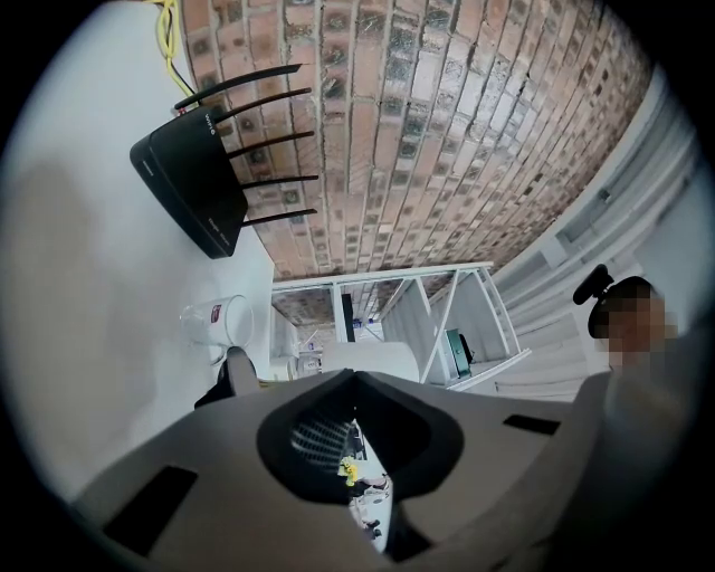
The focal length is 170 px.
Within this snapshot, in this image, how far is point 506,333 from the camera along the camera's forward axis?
0.876 metres

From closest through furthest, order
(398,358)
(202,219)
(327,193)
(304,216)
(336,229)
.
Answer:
(202,219) → (398,358) → (327,193) → (304,216) → (336,229)

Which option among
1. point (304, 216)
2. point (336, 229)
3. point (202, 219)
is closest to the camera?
point (202, 219)

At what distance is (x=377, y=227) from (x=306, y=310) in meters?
1.026

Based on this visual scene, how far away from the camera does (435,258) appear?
3.289 ft

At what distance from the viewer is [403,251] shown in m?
0.891

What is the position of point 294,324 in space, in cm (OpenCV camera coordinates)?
(-66.9, 47.6, 179.0)

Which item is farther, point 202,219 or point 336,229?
point 336,229

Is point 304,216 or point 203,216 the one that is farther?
point 304,216

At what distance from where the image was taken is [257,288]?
57.9 cm

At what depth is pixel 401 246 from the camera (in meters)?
0.843

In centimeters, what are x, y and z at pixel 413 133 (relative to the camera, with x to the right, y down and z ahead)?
(16.6, -41.6, 36.9)

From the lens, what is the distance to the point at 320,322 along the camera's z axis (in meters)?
1.825

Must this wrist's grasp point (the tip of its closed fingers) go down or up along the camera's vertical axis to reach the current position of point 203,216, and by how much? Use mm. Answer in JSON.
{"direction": "up", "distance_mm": 176}

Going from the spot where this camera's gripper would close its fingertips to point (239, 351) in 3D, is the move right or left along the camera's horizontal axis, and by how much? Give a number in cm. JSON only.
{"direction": "left", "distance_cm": 19.8}

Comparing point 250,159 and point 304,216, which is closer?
point 250,159

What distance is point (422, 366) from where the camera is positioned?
0.982 metres

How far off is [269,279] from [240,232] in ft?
0.922

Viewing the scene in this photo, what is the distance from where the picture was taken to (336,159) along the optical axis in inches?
16.51

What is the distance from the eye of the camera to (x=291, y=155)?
1.260 feet

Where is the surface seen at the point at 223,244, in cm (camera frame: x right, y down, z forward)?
(-28.6, -8.3, 31.3)

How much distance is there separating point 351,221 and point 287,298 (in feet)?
2.621

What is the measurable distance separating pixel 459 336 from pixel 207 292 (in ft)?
3.883

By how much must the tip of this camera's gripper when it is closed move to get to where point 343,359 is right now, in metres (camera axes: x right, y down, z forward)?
(-0.031, 0.107, 0.221)

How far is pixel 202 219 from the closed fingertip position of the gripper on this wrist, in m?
0.359

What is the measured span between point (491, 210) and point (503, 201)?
0.077 metres

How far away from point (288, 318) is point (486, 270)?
174.7 cm
